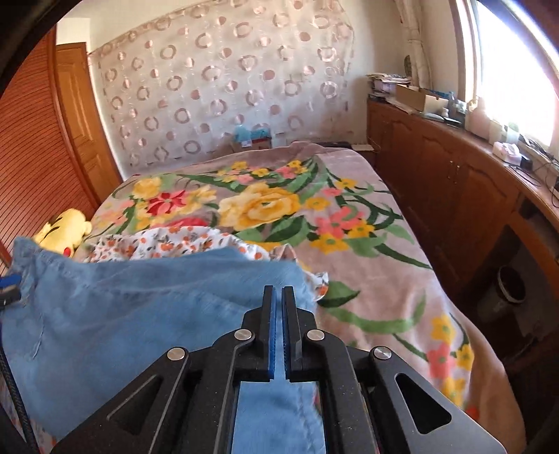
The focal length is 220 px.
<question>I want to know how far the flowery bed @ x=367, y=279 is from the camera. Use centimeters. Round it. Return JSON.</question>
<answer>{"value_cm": 52}</answer>
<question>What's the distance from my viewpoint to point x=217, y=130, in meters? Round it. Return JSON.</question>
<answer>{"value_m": 1.64}</answer>
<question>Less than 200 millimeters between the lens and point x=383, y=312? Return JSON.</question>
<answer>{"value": false}</answer>
